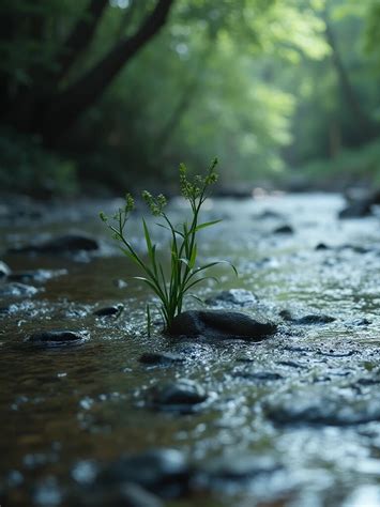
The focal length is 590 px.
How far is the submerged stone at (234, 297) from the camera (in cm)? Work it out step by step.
Edges: (205, 299), (257, 299)
Real size ≈ 31.5 cm
Size in the image = 257 − 205 = 52 px
Distance = focal length × real size ÷ size in the image = 590 × 31.5 ÷ 52 = 357.4 cm
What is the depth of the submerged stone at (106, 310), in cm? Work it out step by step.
Edges: (93, 313), (124, 308)
Real size ≈ 17.3 cm
Size in the image = √((124 − 93)² + (313 − 308)²) = 31 px
Distance = focal length × real size ÷ size in the image = 590 × 17.3 ÷ 31 = 329.3 cm
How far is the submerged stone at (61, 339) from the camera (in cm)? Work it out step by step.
Edges: (26, 339), (88, 337)
Real size ≈ 27.6 cm
Size in the image = √((88 − 26)² + (339 − 337)²) = 62 px
Distance = focal length × real size ÷ size in the image = 590 × 27.6 ÷ 62 = 262.6 cm
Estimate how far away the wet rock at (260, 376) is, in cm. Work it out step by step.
Edges: (232, 375), (282, 376)
Real size ≈ 18.0 cm
Size in the image = √((282 − 232)² + (376 − 375)²) = 50 px
Distance = focal length × real size ÷ size in the image = 590 × 18.0 ÷ 50 = 212.4 cm
